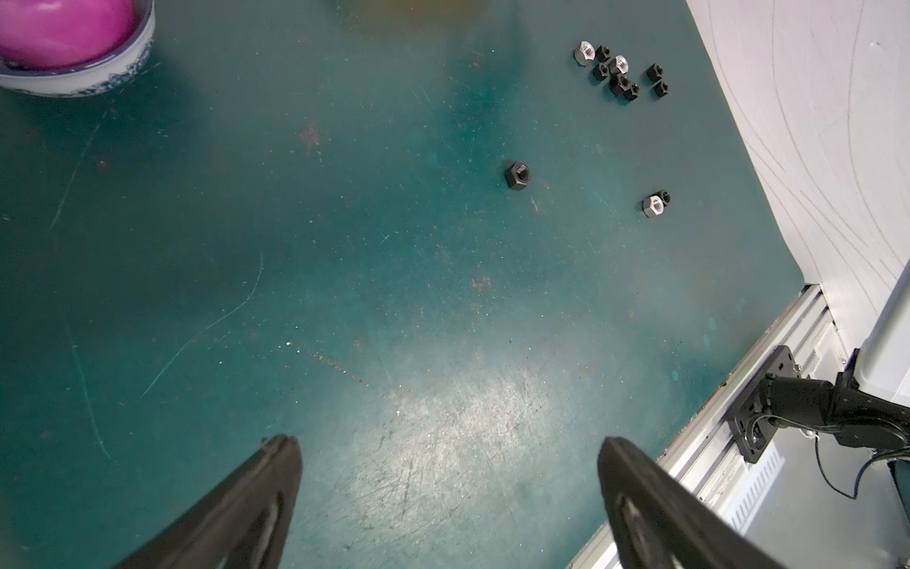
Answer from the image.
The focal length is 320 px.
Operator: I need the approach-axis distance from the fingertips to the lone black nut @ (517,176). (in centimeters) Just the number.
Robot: 27.4
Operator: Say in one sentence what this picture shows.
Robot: It shows a gripper's view over a worn green tabletop with small metal nuts scattered on it and part of a bowl in the corner.
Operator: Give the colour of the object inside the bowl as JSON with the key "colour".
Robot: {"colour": "magenta"}
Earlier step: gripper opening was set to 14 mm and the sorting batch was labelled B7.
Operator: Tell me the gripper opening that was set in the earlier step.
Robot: 14 mm
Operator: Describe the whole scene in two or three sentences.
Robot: A scratched, worn green work surface has black and silver nuts scattered on it, mostly in a cluster near the top right, with one black nut on its own nearer the middle. A bowl with blue patterning holding a smooth magenta object is partly visible in the top left corner, and two dark gripper fingers reach in from the bottom edge. On the right are a white panel, a metal rail and a black bracket with a cable.
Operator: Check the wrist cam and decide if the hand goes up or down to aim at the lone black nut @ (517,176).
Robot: up
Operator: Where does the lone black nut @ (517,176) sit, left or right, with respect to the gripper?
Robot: right
